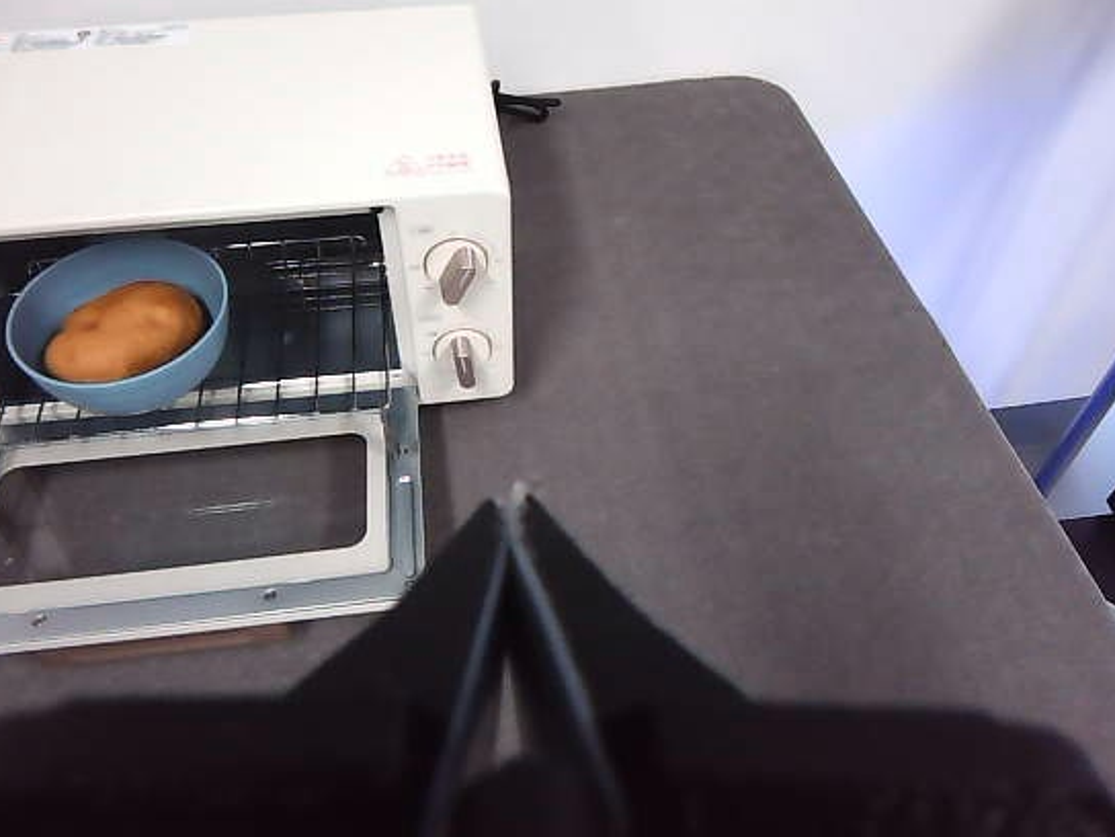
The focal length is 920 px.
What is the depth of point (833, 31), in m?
0.932
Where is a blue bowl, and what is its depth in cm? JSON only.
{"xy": [101, 267], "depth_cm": 54.3}
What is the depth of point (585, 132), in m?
0.883
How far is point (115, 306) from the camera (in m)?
0.522
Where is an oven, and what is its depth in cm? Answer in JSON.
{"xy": [320, 148], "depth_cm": 52.1}
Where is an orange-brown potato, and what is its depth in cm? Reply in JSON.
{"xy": [134, 329], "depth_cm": 51.5}
